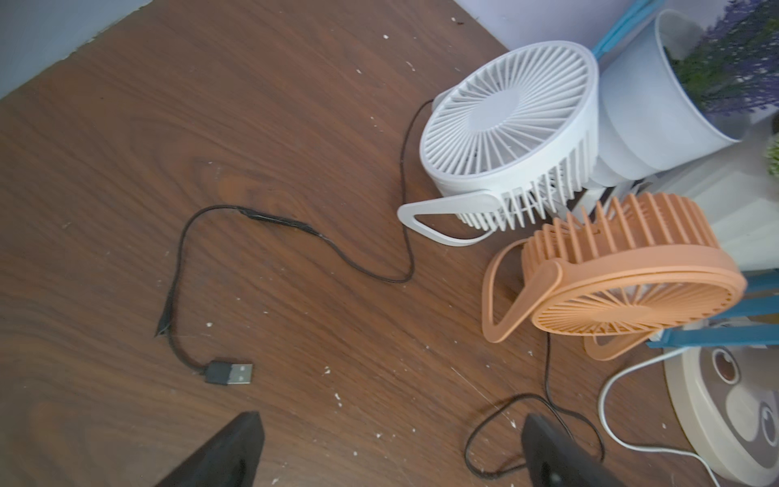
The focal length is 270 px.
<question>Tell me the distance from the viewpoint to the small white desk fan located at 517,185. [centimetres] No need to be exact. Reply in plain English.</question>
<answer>The small white desk fan located at 517,185 is at a depth of 20 centimetres.</answer>
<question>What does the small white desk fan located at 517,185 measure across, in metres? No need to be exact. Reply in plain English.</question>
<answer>The small white desk fan located at 517,185 is roughly 0.15 metres across.</answer>
